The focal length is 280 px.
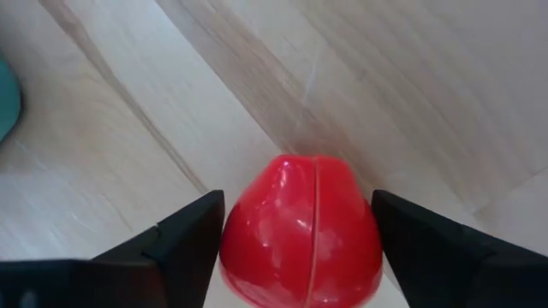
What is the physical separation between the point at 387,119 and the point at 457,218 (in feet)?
0.172

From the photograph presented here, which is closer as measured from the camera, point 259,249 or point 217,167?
point 259,249

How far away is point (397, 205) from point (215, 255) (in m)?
0.063

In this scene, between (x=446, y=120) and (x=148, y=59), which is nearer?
(x=446, y=120)

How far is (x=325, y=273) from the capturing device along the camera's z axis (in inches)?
2.99

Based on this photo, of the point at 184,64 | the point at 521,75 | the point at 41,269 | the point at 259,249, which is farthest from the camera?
the point at 184,64

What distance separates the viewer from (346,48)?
115mm

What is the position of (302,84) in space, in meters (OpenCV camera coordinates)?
(0.012, -0.032, 0.121)

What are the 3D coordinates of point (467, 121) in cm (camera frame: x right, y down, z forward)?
(7.7, -1.4, 11.1)

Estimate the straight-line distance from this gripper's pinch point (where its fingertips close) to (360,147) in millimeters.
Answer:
37

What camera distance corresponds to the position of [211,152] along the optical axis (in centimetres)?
13.5

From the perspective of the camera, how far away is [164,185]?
0.143 m

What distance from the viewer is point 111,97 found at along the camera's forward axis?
14.1cm

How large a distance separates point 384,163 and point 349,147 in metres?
0.017

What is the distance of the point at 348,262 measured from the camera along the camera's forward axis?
3.07 inches

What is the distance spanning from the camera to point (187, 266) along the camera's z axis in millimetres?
72

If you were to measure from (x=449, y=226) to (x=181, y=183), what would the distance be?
0.116 meters

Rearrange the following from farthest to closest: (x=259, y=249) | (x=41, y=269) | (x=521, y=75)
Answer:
(x=521, y=75) > (x=259, y=249) > (x=41, y=269)

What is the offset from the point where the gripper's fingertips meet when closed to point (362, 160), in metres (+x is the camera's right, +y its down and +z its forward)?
(0.028, -0.017, 0.012)

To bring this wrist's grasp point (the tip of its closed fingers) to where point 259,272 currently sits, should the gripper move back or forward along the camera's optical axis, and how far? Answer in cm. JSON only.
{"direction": "back", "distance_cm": 3.0}

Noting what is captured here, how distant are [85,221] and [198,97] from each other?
10.0 cm

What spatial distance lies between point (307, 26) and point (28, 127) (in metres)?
0.162

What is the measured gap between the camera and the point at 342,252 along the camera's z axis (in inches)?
3.08

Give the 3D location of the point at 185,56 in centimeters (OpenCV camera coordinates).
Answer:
(-4.3, -4.7, 13.0)

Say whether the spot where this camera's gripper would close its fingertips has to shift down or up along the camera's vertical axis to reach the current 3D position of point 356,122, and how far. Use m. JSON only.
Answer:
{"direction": "up", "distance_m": 0.034}

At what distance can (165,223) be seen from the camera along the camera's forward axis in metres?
0.076

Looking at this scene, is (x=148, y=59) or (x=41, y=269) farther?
(x=148, y=59)
